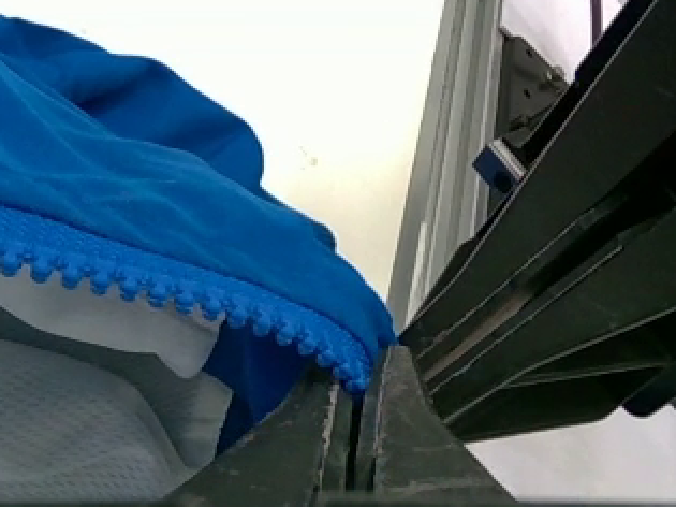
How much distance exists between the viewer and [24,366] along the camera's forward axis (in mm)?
214

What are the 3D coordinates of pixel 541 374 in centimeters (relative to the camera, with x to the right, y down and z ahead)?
(4.1, 2.4, 16.7)

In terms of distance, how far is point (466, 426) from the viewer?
0.18m

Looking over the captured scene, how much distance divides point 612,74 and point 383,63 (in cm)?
28.7

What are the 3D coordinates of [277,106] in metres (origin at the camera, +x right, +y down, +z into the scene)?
(-0.025, -0.062, 0.359)

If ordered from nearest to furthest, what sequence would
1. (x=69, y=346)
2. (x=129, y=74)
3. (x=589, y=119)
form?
(x=589, y=119) → (x=69, y=346) → (x=129, y=74)

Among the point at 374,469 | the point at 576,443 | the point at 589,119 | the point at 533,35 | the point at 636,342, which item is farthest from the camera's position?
the point at 533,35

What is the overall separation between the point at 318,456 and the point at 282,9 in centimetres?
32.6

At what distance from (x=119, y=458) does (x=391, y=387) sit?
0.412 feet

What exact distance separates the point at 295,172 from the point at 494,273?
20.2 centimetres

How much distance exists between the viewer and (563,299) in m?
0.15

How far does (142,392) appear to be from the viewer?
0.765 ft

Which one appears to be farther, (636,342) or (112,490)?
(112,490)

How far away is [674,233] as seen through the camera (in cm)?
14.6

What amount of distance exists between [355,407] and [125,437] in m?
0.13

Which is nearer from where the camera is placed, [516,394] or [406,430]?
[406,430]

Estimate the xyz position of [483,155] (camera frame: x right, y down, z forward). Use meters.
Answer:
(0.039, -0.026, 0.221)

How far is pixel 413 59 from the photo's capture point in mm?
453

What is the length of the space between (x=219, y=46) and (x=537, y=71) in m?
0.26

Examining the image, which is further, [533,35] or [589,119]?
[533,35]

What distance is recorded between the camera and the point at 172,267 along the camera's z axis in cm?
12.4

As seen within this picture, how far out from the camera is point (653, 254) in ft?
0.48

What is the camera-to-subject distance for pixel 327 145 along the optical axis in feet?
1.22
